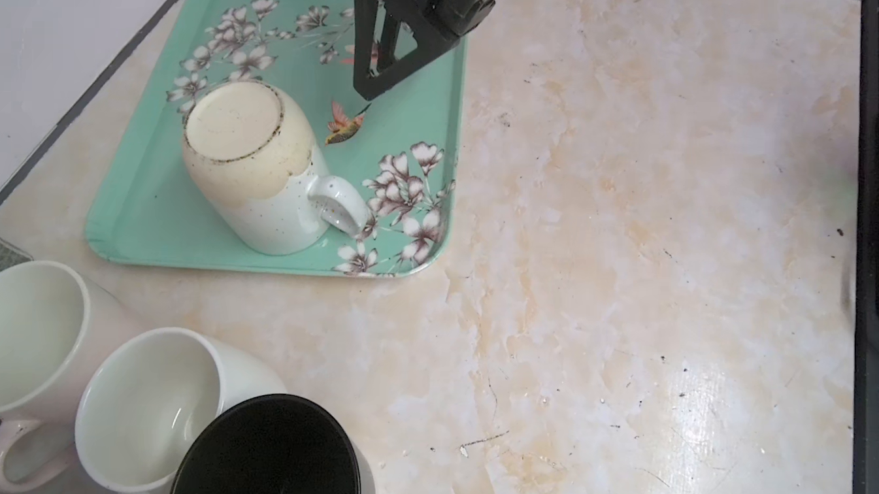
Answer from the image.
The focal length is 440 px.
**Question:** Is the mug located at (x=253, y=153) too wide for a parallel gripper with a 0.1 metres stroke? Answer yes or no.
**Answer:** No

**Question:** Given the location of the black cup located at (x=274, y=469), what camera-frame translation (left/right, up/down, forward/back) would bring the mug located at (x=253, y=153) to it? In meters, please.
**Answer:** 0.017 metres to the right, 0.185 metres down, 0.009 metres back

